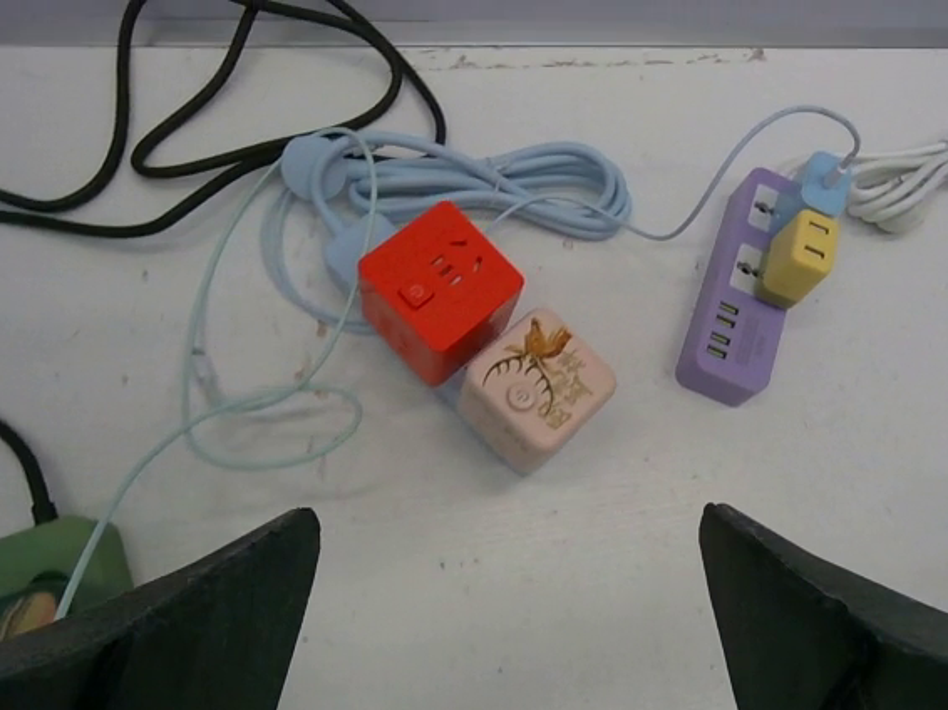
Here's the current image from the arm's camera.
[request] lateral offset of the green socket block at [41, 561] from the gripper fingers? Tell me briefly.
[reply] 221 millimeters to the left, more or less.
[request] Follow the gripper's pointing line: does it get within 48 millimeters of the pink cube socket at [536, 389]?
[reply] no
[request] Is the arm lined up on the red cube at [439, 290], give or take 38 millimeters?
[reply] no
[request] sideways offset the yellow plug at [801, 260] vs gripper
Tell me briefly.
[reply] 152 millimeters to the right, roughly.
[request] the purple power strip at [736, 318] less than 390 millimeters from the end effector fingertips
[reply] yes
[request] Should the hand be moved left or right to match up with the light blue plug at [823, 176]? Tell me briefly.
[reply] Pretty sure it's right.
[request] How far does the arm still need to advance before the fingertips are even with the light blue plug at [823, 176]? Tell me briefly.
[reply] Roughly 279 millimeters.
